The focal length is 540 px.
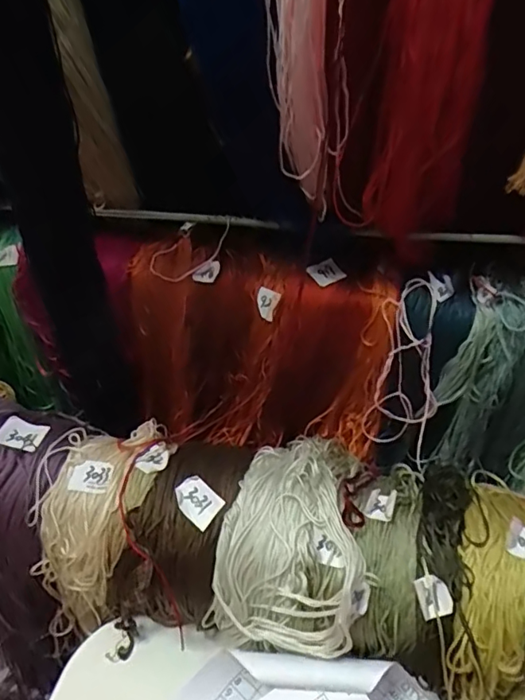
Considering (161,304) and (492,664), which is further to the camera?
(161,304)

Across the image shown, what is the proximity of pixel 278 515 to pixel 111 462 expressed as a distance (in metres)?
0.110

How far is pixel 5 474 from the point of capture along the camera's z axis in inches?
12.75

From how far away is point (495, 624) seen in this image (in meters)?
0.261

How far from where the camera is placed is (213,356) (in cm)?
44.3

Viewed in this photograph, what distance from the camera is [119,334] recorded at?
0.480m

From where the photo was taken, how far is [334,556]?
0.934ft

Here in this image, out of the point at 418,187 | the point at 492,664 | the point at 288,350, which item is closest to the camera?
the point at 492,664

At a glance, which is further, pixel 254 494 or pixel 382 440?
pixel 382 440

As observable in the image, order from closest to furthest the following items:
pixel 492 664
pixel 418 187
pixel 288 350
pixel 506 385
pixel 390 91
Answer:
1. pixel 492 664
2. pixel 390 91
3. pixel 418 187
4. pixel 506 385
5. pixel 288 350

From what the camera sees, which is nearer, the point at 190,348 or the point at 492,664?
the point at 492,664

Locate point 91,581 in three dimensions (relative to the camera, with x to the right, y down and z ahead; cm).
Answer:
(-10.2, 13.8, 32.0)

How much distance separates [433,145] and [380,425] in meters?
0.213

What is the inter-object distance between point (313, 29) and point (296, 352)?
0.715 feet

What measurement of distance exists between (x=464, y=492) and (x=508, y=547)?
38 mm

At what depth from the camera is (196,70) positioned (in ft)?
1.326

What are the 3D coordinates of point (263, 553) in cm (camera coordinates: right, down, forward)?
(0.1, 10.8, 28.5)

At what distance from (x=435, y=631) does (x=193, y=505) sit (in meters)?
0.140

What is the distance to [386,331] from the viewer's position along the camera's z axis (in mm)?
391

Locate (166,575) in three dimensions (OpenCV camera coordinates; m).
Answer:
(-0.054, 0.126, 0.300)

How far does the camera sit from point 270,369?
0.428m

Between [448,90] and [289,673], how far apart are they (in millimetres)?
324

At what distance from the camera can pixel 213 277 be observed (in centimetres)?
41.8
